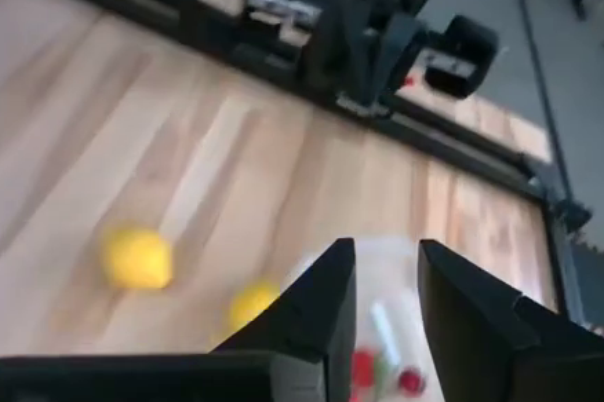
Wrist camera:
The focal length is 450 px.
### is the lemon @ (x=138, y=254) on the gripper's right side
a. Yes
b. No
b

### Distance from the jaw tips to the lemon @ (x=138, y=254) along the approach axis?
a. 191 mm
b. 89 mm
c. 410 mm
a

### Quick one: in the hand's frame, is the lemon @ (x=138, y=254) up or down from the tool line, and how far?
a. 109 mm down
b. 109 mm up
a

